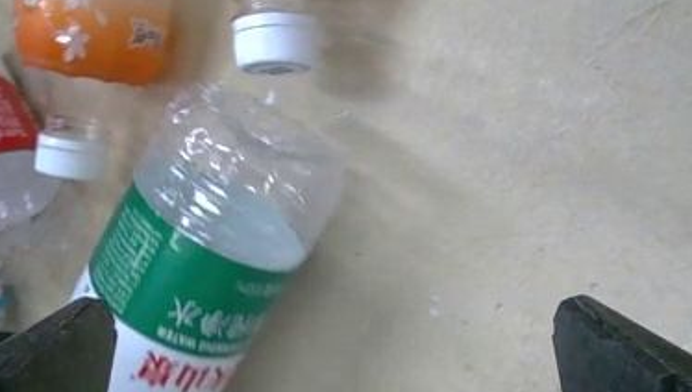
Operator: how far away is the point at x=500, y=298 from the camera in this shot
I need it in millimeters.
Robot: Around 275 mm.
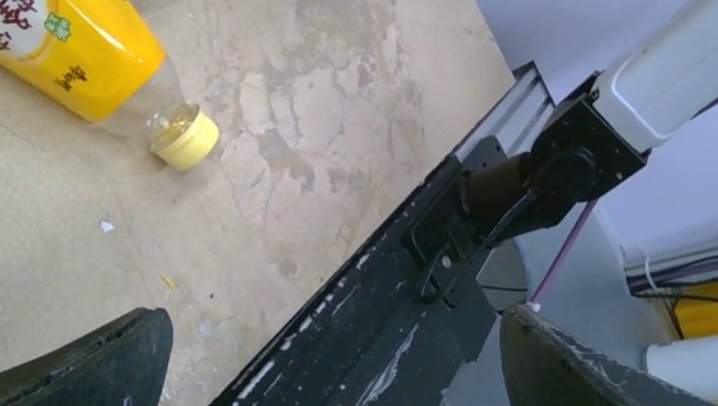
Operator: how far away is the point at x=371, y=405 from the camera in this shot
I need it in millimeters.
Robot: Around 349 mm.
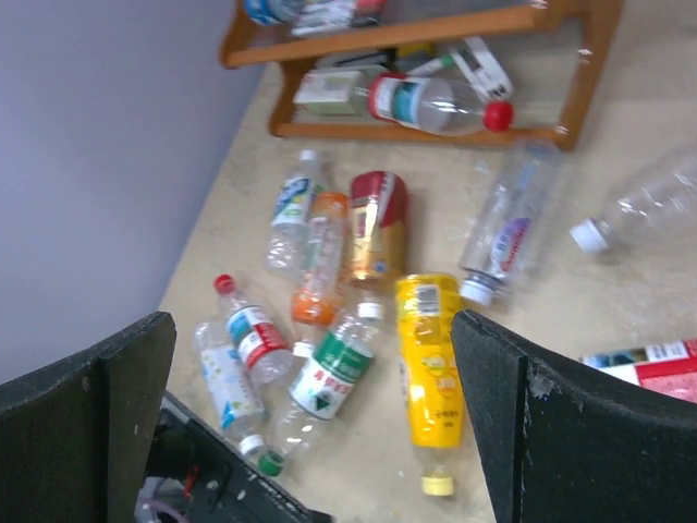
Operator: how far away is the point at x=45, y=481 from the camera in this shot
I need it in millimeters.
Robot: Around 75 mm.
